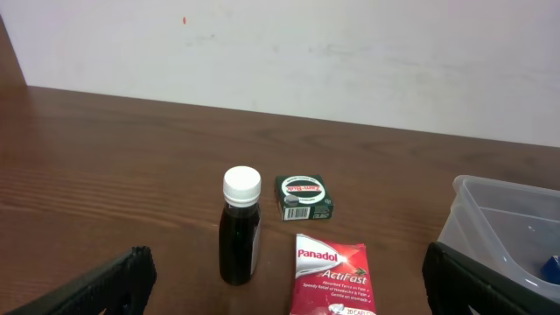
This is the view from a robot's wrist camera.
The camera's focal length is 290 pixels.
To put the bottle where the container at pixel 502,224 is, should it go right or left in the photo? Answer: right
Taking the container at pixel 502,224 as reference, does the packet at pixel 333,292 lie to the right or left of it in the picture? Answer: left
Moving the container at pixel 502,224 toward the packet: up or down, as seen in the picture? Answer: down
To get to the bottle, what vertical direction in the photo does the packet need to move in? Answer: up
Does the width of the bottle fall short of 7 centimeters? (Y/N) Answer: Y
